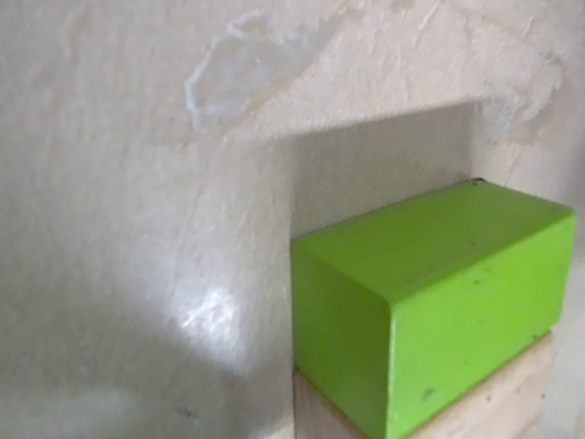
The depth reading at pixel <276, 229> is 0.096 meters.
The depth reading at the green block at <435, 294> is 0.082 meters.
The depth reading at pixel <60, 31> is 0.066 meters.
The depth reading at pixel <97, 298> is 0.080 meters.
